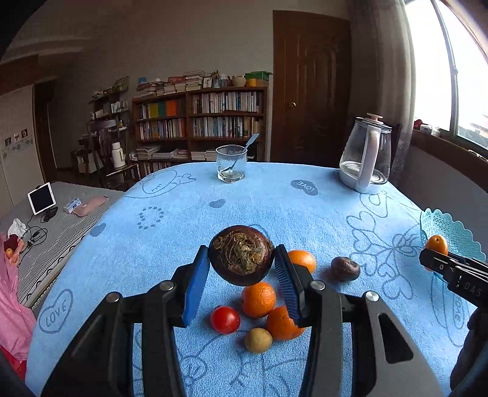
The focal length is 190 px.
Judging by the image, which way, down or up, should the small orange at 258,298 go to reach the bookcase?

up

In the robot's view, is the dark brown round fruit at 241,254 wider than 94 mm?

no

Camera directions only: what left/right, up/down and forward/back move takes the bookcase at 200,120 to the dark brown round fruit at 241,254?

447 mm right / 911 mm down / 1766 mm back

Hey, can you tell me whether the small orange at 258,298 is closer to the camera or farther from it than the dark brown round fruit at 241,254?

farther

